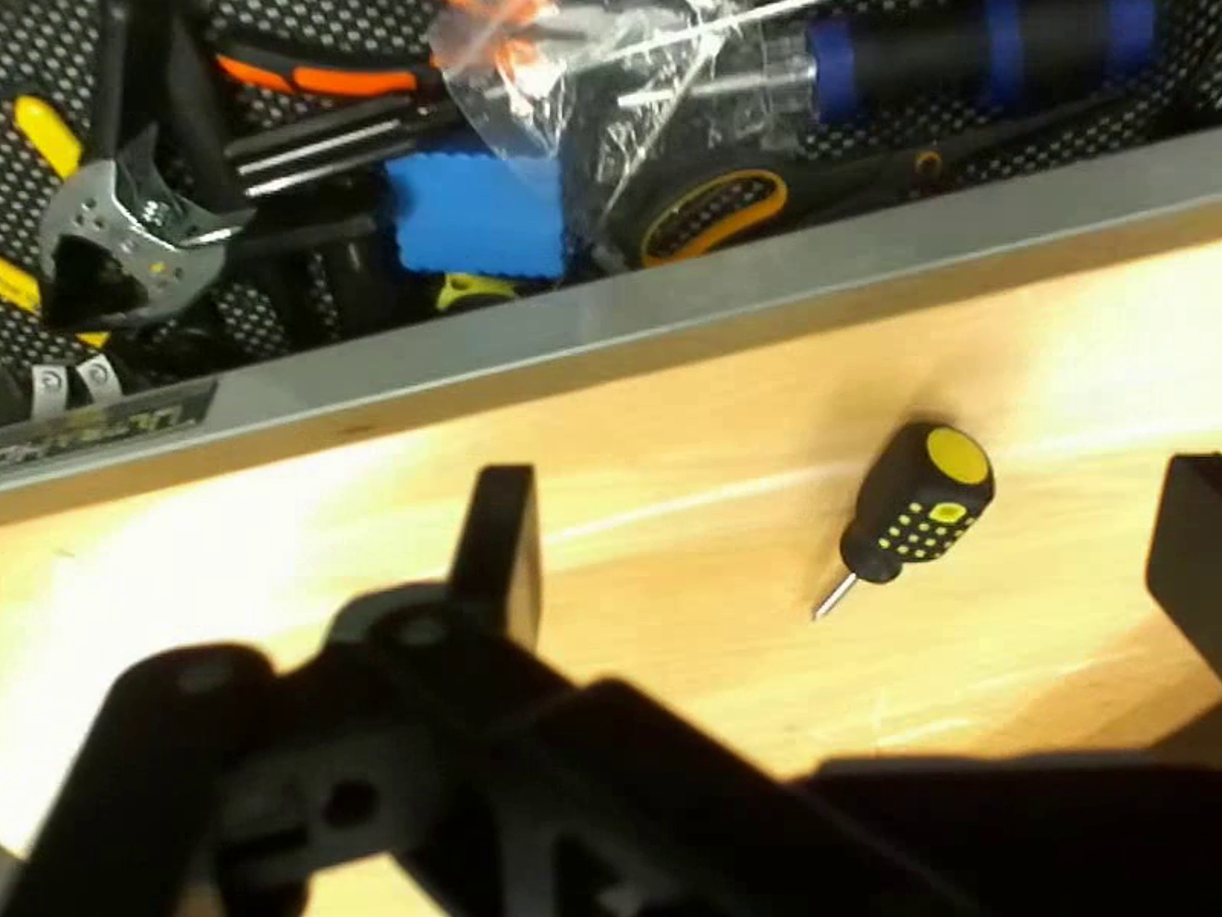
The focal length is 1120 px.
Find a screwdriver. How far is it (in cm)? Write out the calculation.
Position in the image: (926, 494)
Endpoints: (856, 501), (936, 558)
Size in the image = √((936 − 856)² + (558 − 501)²) = 98 px
Real size ≈ 3.8 cm
Depth = focal length × real size ÷ size in the image = 1120 × 3.8 ÷ 98 = 43.4 cm
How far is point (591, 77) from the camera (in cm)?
41.4
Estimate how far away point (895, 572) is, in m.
0.453
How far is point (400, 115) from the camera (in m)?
0.404
